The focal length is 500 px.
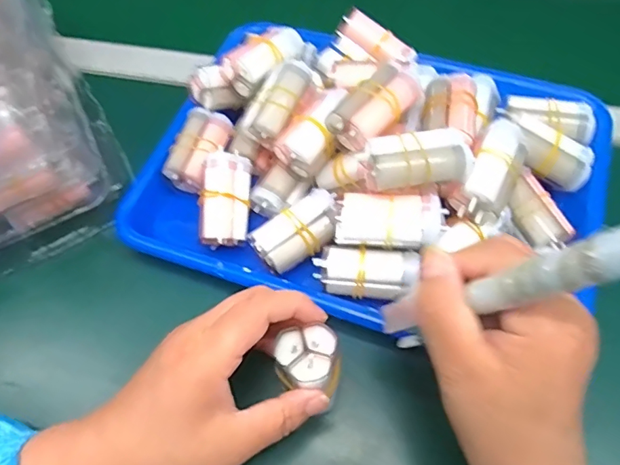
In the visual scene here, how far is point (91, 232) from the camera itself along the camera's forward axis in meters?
0.392

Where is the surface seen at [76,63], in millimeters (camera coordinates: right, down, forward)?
(-241, -175, 511)

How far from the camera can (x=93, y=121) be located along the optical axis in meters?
0.436

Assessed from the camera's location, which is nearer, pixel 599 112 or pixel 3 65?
pixel 3 65

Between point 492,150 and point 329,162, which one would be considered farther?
point 329,162

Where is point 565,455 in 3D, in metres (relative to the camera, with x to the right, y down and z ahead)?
(0.110, 0.096, 0.213)

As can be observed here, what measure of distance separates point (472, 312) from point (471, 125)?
17.2 cm

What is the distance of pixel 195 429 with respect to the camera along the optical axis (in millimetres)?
240

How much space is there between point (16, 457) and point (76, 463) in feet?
0.127

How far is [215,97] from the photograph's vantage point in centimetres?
40.5

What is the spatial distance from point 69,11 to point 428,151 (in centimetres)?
174.7

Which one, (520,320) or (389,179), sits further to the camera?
(389,179)

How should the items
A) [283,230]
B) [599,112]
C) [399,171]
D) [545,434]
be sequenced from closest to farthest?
[545,434] < [399,171] < [283,230] < [599,112]

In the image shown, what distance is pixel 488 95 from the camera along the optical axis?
40.4 cm

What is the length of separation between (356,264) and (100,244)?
21.1 cm

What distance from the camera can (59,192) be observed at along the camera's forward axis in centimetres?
37.6

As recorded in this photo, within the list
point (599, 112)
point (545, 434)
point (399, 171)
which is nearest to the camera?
point (545, 434)

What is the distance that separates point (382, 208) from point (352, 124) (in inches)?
2.38

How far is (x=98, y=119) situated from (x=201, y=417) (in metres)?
0.310

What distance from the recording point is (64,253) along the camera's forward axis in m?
0.389

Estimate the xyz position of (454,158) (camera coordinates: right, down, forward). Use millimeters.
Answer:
(90, -46, 309)

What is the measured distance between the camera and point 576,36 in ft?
4.615

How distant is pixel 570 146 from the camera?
357 mm
